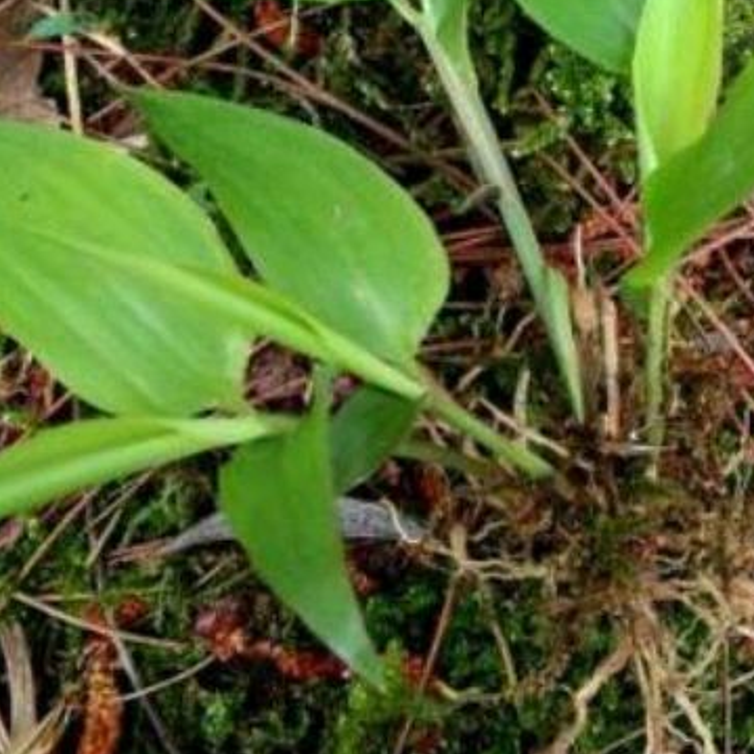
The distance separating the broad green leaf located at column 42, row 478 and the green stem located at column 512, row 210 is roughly 9.4 centimeters.
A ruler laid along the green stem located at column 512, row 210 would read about 6.6 centimeters.
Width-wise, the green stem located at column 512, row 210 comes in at 0.4 centimeters.
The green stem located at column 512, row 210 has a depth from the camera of 43.3 centimeters.
